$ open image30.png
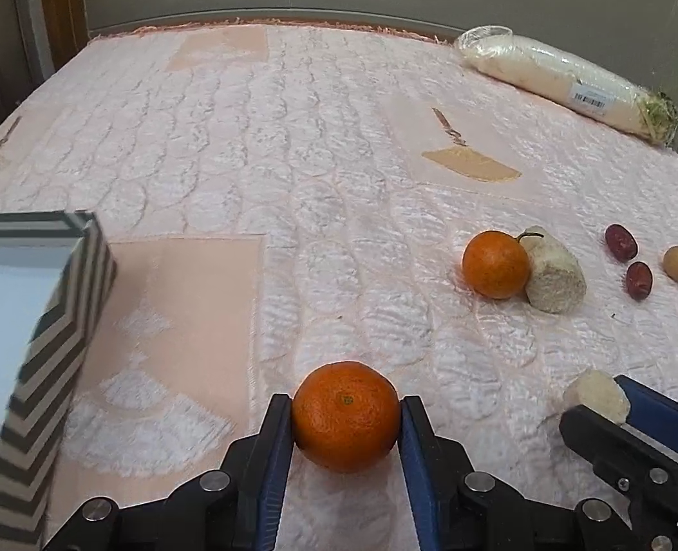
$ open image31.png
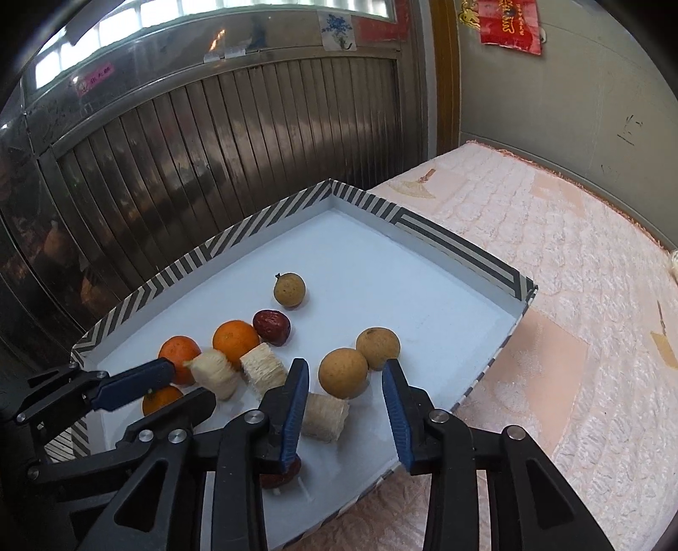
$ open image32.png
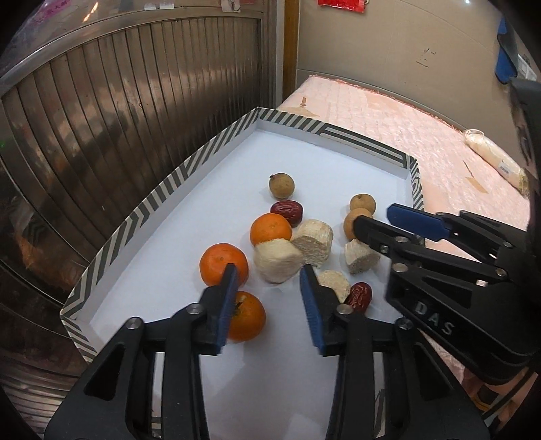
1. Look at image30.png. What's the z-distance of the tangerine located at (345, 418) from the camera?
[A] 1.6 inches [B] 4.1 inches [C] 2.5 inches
B
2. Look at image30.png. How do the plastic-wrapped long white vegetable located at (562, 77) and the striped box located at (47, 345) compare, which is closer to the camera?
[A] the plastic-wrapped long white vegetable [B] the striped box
B
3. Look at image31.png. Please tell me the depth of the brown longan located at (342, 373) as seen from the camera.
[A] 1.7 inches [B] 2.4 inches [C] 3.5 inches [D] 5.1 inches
D
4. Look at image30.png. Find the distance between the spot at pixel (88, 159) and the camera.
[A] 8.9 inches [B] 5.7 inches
A
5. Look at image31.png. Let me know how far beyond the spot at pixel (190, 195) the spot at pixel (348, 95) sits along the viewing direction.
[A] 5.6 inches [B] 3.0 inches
B
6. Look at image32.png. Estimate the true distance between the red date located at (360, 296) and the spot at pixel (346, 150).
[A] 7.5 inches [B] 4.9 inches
A
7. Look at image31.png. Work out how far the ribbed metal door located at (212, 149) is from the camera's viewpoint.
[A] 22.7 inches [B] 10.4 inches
B
